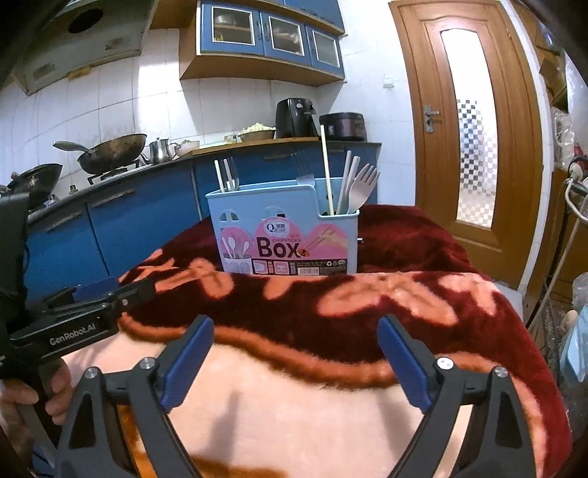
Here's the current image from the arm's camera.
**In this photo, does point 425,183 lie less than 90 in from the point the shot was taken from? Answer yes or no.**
Yes

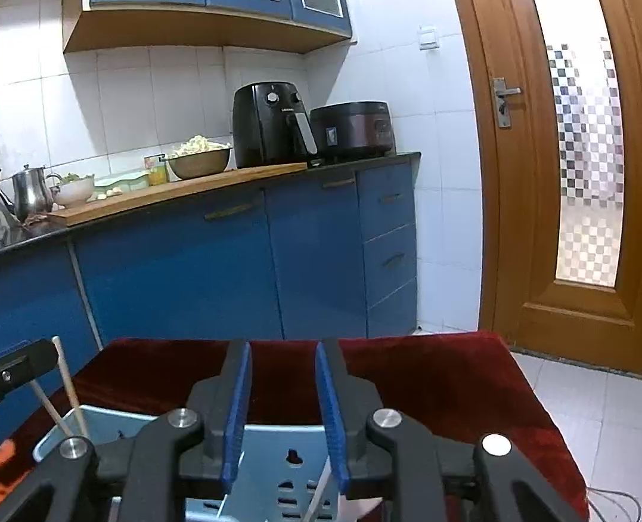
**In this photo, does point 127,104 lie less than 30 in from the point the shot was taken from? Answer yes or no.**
No

